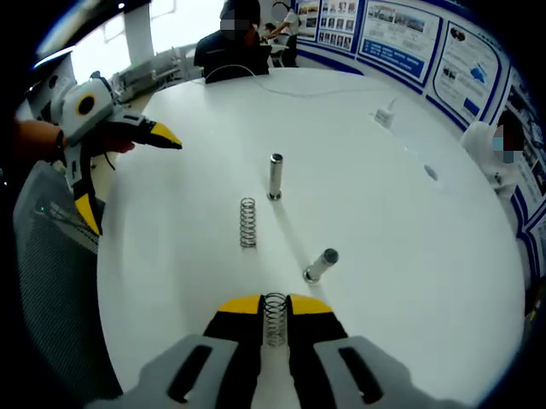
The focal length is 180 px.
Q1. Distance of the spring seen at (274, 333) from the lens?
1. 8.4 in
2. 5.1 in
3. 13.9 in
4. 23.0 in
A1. 2

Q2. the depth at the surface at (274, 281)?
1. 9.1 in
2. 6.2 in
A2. 2

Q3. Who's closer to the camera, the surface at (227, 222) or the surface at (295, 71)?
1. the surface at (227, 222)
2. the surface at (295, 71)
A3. 1

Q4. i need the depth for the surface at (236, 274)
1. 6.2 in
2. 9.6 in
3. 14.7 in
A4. 1

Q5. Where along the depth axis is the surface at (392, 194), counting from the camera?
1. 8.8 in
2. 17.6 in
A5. 1

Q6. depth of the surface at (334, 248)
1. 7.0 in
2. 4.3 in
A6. 1

